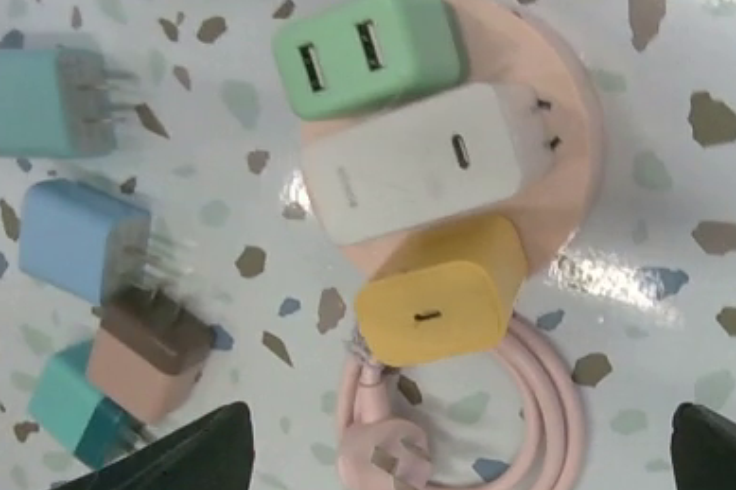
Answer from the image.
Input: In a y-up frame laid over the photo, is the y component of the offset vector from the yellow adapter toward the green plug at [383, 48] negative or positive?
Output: positive
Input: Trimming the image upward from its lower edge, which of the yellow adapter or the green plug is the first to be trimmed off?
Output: the yellow adapter
